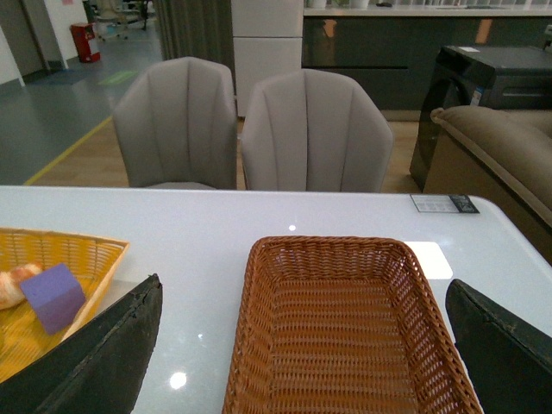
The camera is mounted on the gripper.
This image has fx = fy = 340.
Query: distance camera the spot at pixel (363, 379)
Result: about 414 mm
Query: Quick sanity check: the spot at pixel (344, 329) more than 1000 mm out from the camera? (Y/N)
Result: N
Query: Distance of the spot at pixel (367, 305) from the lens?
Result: about 509 mm
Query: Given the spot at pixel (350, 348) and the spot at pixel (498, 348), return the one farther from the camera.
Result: the spot at pixel (350, 348)
